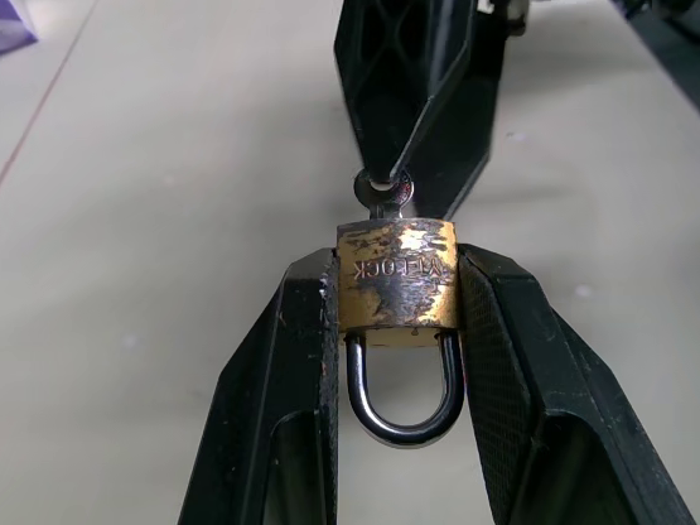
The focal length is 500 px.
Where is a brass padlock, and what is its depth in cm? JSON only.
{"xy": [397, 284], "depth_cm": 8.9}
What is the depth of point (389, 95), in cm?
9.6
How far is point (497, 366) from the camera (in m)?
0.069
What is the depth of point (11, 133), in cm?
30.2
